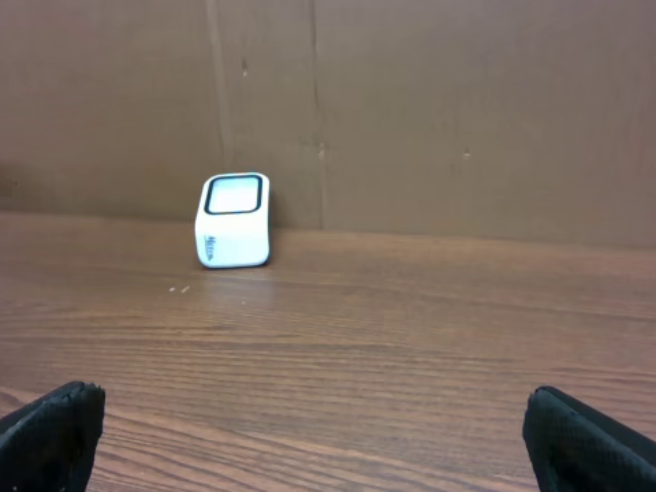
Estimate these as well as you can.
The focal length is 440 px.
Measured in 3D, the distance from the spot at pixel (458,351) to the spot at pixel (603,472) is 0.34 meters.
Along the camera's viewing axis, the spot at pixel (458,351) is 0.40 meters out.
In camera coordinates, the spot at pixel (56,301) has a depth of 0.49 meters.
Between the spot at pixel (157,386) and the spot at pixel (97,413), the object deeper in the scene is the spot at pixel (157,386).
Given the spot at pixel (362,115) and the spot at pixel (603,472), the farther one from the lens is the spot at pixel (362,115).
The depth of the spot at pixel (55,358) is 0.40 meters.
